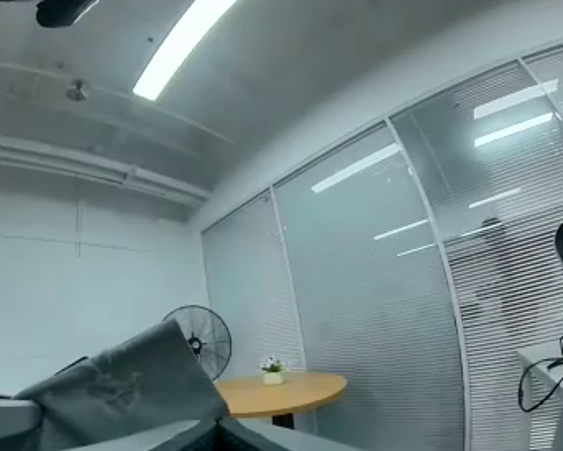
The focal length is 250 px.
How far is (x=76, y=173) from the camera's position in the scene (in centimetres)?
185.2

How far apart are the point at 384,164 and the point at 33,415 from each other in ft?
6.759

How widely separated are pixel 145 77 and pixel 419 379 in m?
2.706

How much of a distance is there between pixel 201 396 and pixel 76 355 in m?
2.241

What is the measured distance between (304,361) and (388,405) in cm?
69.5

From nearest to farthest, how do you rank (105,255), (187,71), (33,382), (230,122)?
(33,382)
(105,255)
(187,71)
(230,122)

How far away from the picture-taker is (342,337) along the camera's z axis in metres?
1.669

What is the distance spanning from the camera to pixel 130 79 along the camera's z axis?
209.5 cm

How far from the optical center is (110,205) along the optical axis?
235.7cm

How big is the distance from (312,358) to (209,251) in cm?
166.1

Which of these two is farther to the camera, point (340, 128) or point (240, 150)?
point (240, 150)

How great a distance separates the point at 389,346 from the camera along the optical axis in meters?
1.473

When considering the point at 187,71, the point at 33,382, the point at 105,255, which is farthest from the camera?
the point at 187,71

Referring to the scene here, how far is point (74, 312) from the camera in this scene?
5.213ft

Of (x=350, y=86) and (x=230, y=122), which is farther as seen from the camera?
(x=230, y=122)

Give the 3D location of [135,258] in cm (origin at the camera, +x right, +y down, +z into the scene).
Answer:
(-153.0, 28.7, 231.0)

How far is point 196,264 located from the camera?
2.874m

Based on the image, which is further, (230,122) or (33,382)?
(230,122)

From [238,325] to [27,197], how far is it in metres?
2.505

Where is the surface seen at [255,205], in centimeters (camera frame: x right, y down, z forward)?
(-25.2, -19.7, 248.9)

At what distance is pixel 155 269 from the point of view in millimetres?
2424

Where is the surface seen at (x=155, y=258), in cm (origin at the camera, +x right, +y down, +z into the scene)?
(-138.7, 31.6, 249.3)

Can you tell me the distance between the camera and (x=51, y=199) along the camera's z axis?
1865 millimetres
